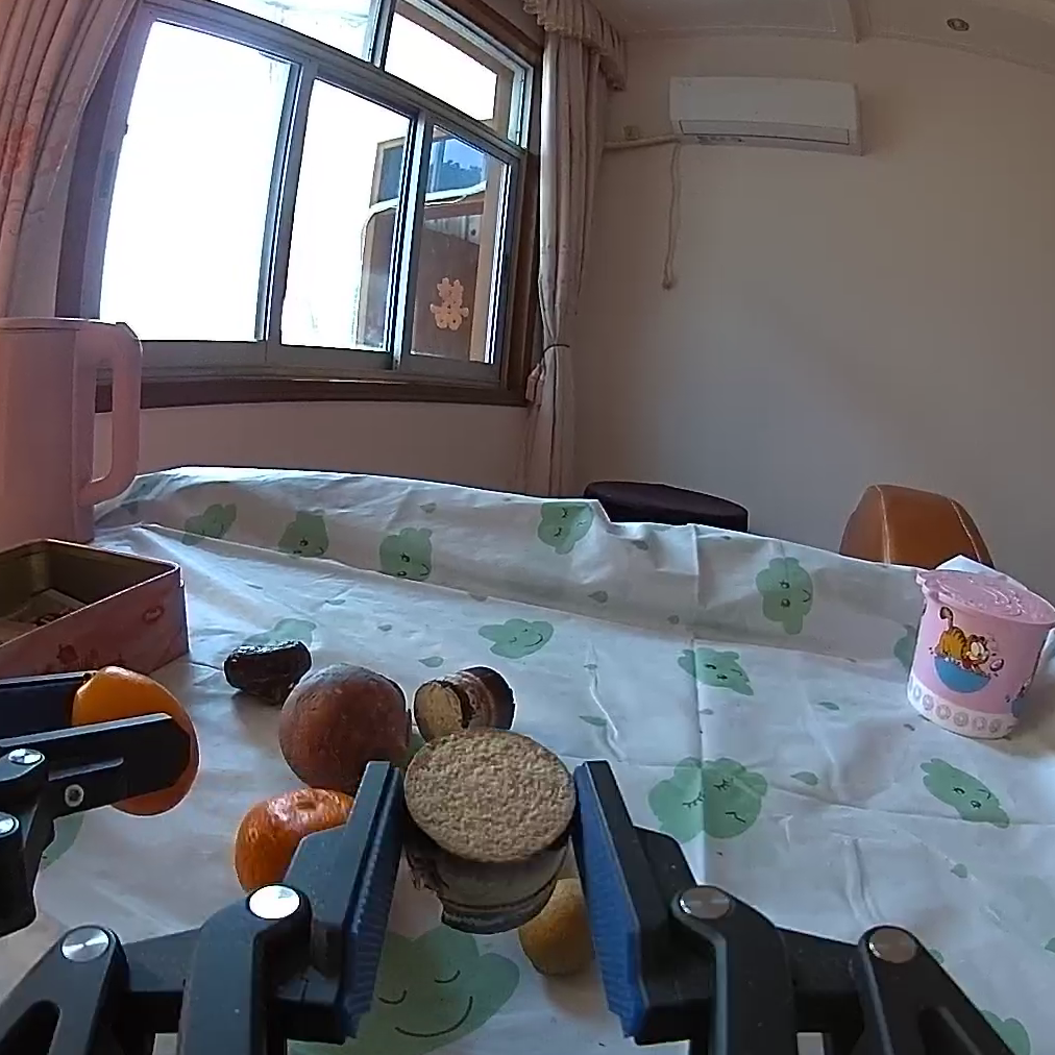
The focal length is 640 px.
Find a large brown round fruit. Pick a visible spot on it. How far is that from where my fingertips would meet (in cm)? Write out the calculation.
Where the fingertips would meet: at (486, 790), depth ≈ 12.9 cm
Large brown round fruit: at (344, 716), depth ≈ 21.9 cm
Forward = object depth − fingertip depth = 21.9 − 12.9 = 9.0 cm
Right of the fingertips ≈ -4.9 cm
Down from the fingertips ≈ -0.1 cm
Straight-line distance = √(forward² + right² + down²) = √(9.0² + (-4.9)² + (-0.1)²) = 10.2 cm
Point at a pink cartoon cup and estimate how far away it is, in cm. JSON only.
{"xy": [986, 627], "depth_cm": 28.7}
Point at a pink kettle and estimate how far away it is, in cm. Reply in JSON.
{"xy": [31, 486], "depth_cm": 46.0}
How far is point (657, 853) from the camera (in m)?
0.093
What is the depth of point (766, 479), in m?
2.300
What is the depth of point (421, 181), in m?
1.736
